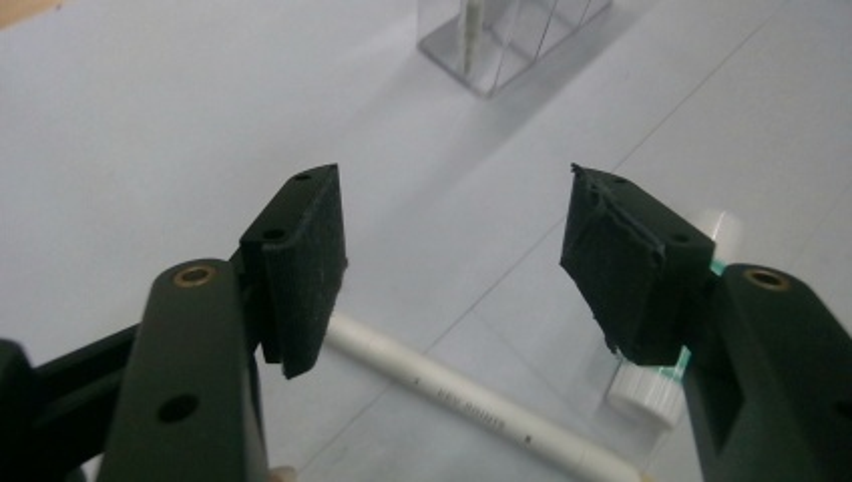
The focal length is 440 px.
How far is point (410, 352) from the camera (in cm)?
17.7
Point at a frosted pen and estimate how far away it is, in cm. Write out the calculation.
Pixel: (445, 386)
Edge pixels: (478, 420), (493, 391)
Apparent size = √((493 - 478)² + (420 - 391)²) = 33 px
True size ≈ 1.2 cm
Depth = focal length · true size / apparent size = 440 · 1.2 / 33 = 16.0 cm
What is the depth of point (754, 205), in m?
0.222
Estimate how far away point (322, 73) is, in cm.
24.7
